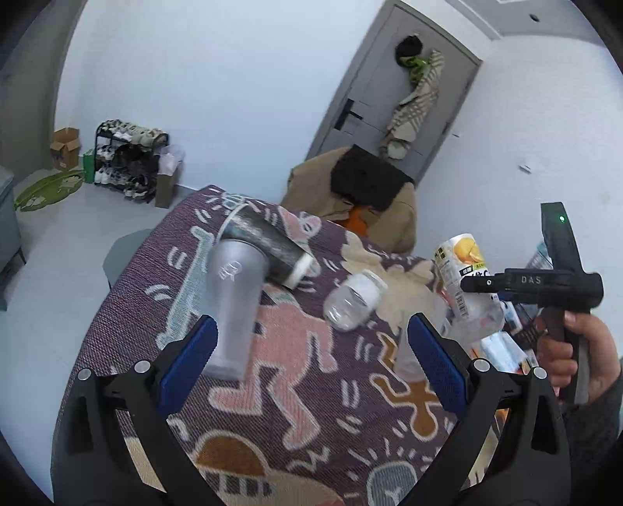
Q: For my depth test, please say which of the spot at pixel (169, 197) and the spot at pixel (298, 67) is the farther object.
A: the spot at pixel (169, 197)
Q: From the camera, how far is the spot at pixel (248, 317)? Report lengths in m.
A: 0.25 m
Q: Distance of the spot at pixel (141, 273) from the lens? Report lengths in m.
A: 0.25 m
Q: the spot at pixel (275, 200) further than 4 m from cam
(Y/N)
A: N
Q: Estimate how far from the lens the spot at pixel (134, 187) is. Report lengths in m.
A: 1.36 m
Q: Compute the depth of the spot at pixel (174, 158) in camera coordinates. Report lengths in m.
A: 1.43 m
Q: What is the true 3D distance from the spot at pixel (141, 273) to the spot at pixel (169, 197)? Report lengths in m.
A: 1.59 m
